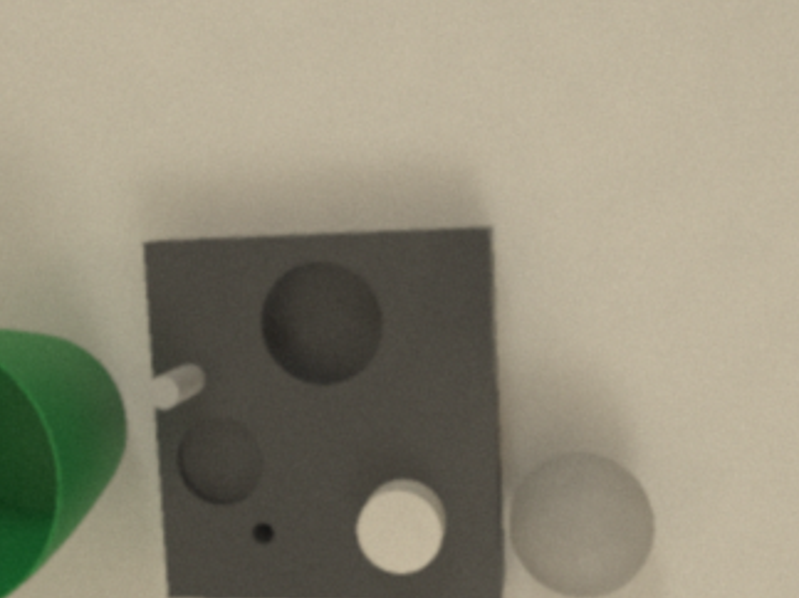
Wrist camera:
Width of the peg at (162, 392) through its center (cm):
1.3 centimeters
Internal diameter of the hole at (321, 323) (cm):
5.1 centimeters
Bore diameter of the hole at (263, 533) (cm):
1.0 centimeters
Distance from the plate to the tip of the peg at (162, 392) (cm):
3.1 centimeters
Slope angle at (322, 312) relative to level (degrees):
0°
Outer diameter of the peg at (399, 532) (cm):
3.4 centimeters
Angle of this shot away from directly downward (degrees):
10°
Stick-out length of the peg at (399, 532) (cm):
1.6 centimeters
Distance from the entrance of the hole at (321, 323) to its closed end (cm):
2.1 centimeters
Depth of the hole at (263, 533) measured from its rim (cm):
1.8 centimeters
